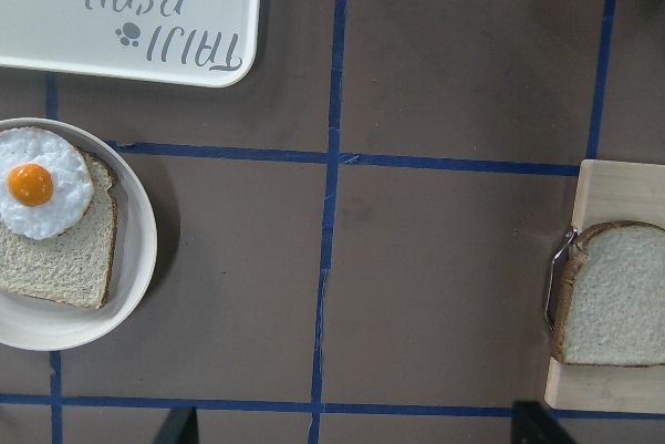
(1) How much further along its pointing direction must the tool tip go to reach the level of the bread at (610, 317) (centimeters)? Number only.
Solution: 30.3
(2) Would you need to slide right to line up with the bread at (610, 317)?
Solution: yes
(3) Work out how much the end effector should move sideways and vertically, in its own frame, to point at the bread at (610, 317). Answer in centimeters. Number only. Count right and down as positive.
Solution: [25.8, 5.1]
